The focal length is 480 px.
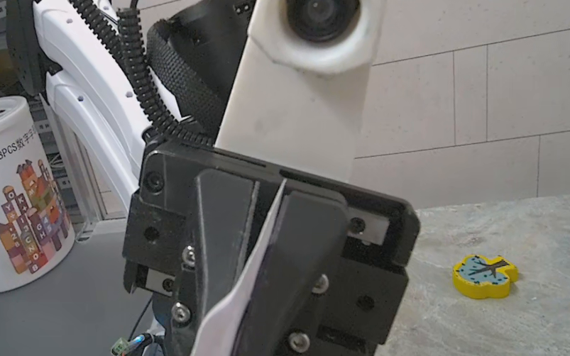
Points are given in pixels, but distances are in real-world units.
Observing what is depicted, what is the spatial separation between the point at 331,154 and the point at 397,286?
48 millimetres

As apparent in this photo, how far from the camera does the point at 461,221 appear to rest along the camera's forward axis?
63.9cm

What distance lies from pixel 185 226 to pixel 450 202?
2.078 feet

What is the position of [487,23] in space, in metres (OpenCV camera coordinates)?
(0.232, -0.175, 0.641)

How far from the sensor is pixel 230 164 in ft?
0.529

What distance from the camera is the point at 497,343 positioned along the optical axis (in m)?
0.481

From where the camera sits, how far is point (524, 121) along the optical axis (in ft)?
2.269

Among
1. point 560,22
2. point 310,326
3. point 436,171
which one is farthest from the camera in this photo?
point 436,171

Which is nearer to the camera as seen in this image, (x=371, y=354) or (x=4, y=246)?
(x=371, y=354)

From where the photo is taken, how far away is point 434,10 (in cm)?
63.6

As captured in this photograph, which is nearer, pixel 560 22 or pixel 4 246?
pixel 4 246

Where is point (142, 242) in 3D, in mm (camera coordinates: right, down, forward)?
(-59, 25, 186)

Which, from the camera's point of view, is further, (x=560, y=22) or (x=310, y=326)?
(x=560, y=22)

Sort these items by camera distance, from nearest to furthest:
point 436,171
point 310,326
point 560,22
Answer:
point 310,326 → point 560,22 → point 436,171

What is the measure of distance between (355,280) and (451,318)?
1.226 ft

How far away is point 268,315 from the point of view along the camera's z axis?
4.84 inches

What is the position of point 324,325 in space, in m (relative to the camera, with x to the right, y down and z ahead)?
(0.011, 0.048, 0.175)

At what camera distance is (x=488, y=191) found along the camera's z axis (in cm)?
73.5

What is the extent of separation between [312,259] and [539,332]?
1.402 ft

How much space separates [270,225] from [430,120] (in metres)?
0.603

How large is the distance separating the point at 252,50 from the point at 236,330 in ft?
0.266

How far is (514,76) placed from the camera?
66.7 cm

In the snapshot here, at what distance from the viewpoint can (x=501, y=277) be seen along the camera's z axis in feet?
1.728
